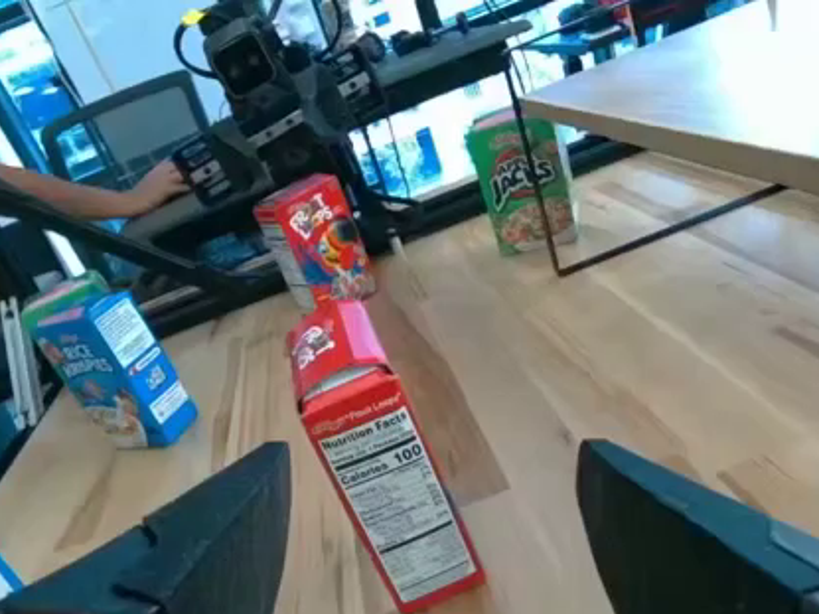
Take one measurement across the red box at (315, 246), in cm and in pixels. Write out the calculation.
Actual span ≈ 8.0 cm
Endpoints: (279, 262), (355, 229)
Apparent span = √((355 − 279)² + (262 − 229)²) = 83 px
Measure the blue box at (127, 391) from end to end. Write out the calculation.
Actual span ≈ 12.6 cm
Endpoints: (74, 306), (161, 445)
Apparent span = √((161 − 74)² + (445 − 306)²) = 164 px
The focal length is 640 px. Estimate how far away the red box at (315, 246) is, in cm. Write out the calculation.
Distance = focal length × actual span / apparent span = 640 × 8.0 / 83 = 61.7 cm
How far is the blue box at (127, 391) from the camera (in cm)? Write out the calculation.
Distance = focal length × actual span / apparent span = 640 × 12.6 / 164 = 49.2 cm
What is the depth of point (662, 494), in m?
0.081
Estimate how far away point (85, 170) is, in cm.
167.9
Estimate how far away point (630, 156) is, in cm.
72.9
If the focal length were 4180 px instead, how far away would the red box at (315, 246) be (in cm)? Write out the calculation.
Distance = focal length × actual span / apparent span = 4180 × 8.0 / 83 = 402.9 cm
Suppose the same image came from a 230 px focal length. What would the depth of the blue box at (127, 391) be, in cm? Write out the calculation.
Distance = focal length × actual span / apparent span = 230 × 12.6 / 164 = 17.7 cm
